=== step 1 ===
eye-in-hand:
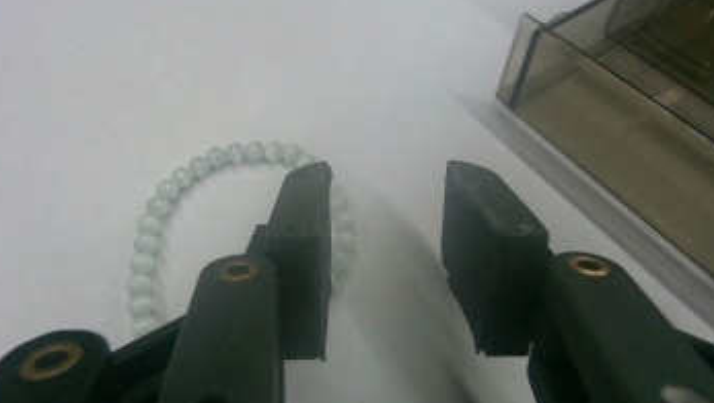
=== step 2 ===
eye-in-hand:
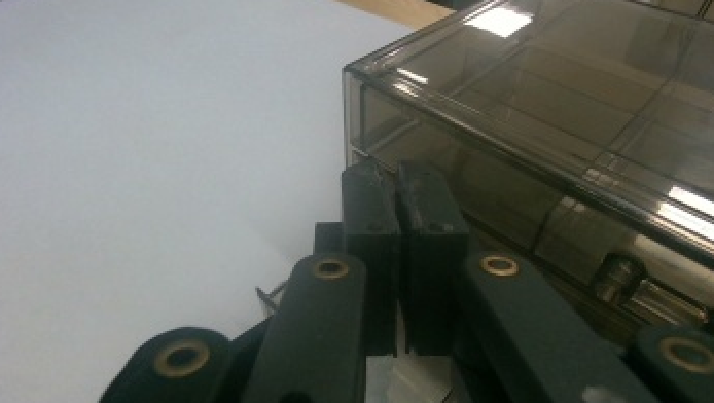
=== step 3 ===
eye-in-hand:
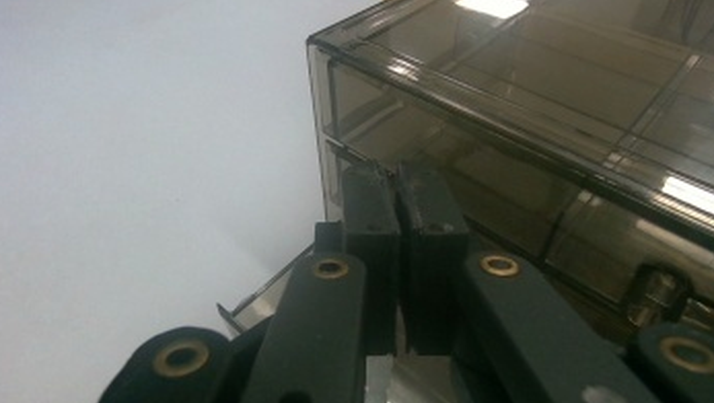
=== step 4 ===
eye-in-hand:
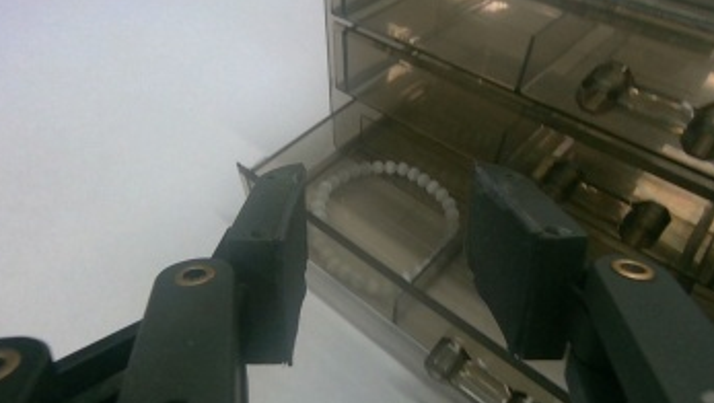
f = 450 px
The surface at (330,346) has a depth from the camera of 159mm.
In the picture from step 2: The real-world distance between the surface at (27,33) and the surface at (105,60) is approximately 106mm.
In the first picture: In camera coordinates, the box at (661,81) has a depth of 149mm.
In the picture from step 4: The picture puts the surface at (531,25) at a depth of 122mm.
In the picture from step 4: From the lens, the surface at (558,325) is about 79mm away.
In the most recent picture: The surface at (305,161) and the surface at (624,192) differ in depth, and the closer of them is the surface at (624,192).
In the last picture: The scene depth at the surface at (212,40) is 303mm.
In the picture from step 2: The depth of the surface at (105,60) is 374mm.
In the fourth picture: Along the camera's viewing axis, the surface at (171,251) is 186mm out.
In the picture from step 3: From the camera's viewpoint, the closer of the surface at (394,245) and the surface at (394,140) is the surface at (394,245).
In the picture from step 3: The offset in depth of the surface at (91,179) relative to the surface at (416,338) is 161mm.
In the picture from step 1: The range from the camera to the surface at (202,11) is 176mm.
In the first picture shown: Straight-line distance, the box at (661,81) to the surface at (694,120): 18mm.
